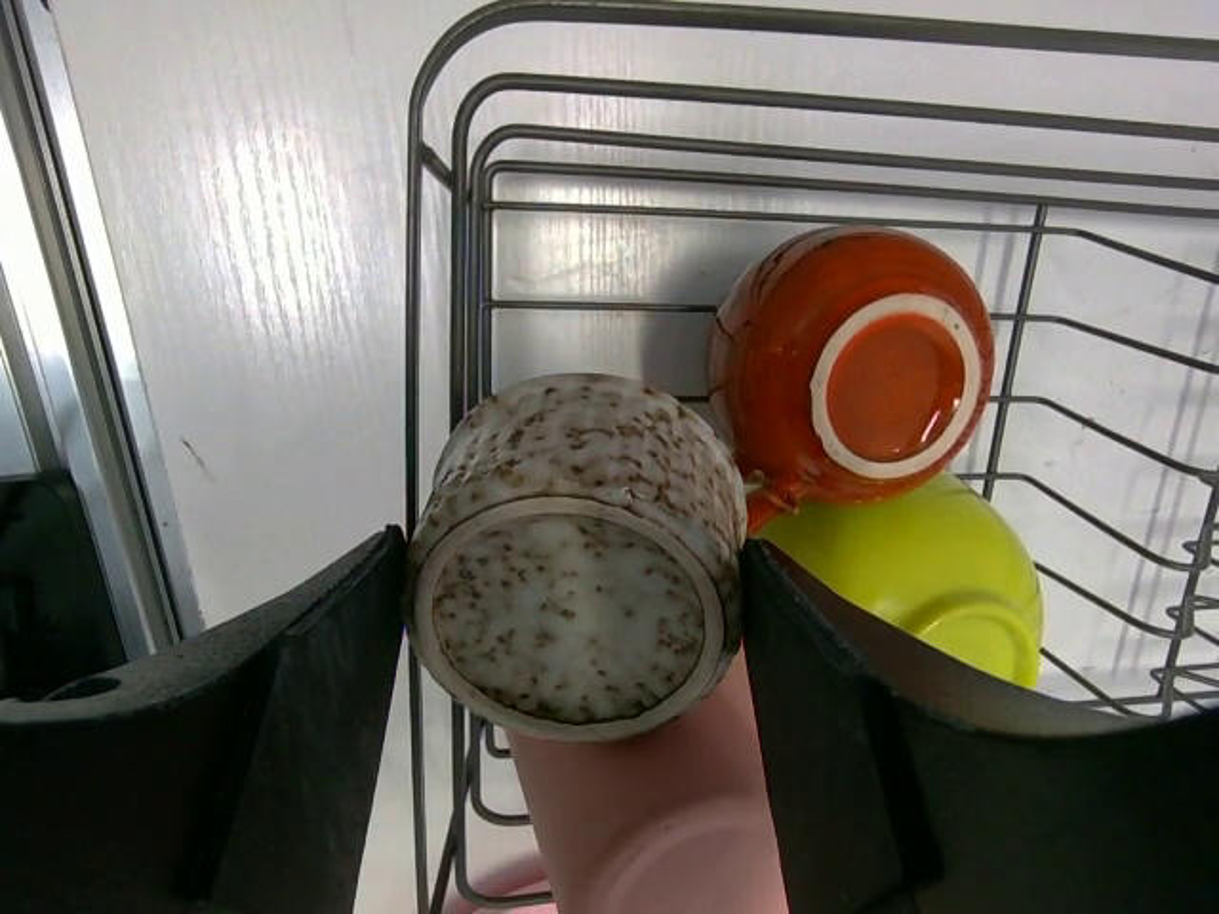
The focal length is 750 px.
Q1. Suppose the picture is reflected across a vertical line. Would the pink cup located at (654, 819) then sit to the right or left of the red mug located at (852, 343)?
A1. Right

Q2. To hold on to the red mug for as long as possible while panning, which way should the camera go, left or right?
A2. Right

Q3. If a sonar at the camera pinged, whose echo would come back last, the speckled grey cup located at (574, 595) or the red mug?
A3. The red mug

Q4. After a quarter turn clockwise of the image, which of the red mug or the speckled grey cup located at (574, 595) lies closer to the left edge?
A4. The speckled grey cup

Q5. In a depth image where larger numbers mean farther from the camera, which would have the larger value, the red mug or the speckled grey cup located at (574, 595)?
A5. The red mug

